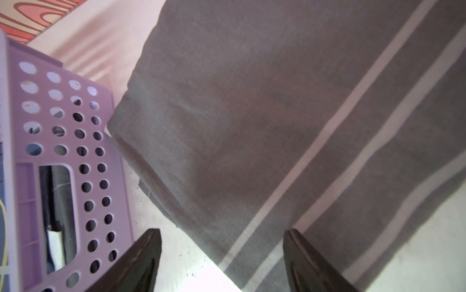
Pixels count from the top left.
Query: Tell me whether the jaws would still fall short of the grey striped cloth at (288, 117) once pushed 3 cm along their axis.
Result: Yes.
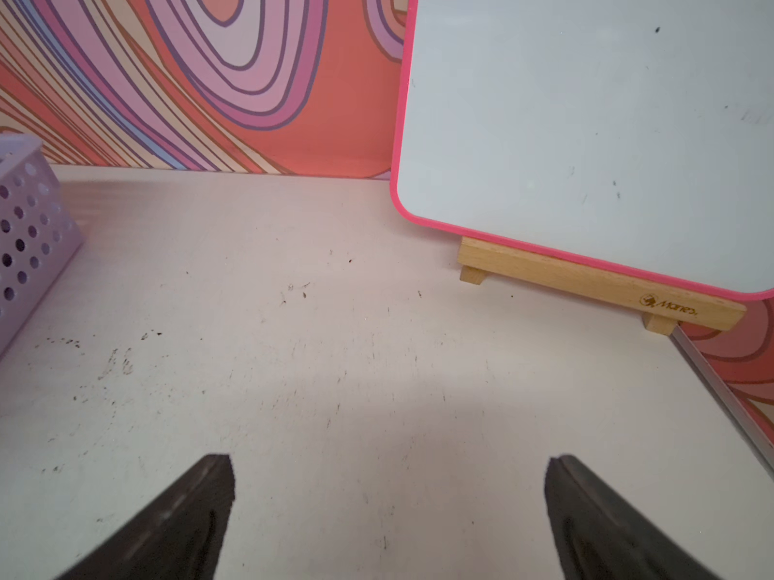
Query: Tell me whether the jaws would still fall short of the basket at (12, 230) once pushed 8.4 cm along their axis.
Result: Yes.
